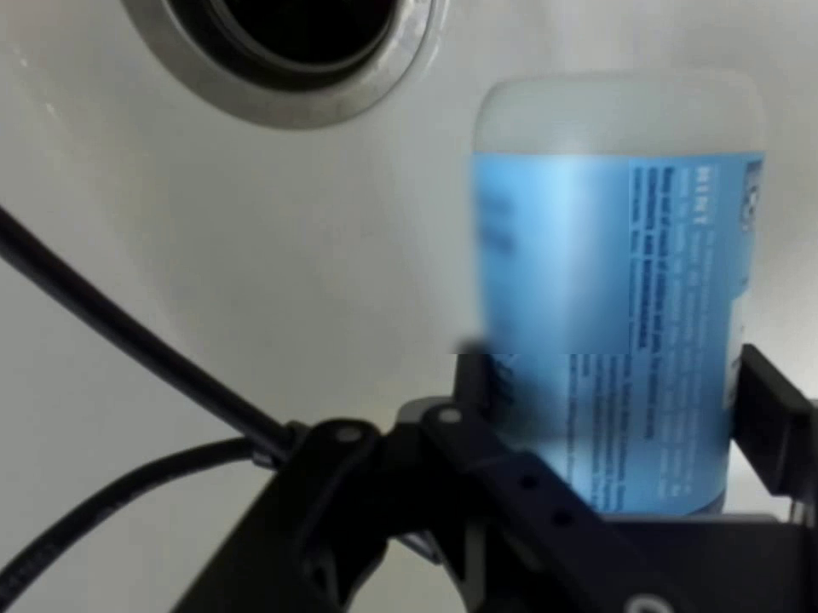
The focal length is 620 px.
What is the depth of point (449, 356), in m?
0.31
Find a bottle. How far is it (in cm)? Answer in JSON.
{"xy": [619, 289], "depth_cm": 12.9}
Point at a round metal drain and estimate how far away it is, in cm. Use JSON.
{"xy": [295, 107], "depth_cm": 25.4}
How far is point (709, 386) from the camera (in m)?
0.14
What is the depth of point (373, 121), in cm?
25.3
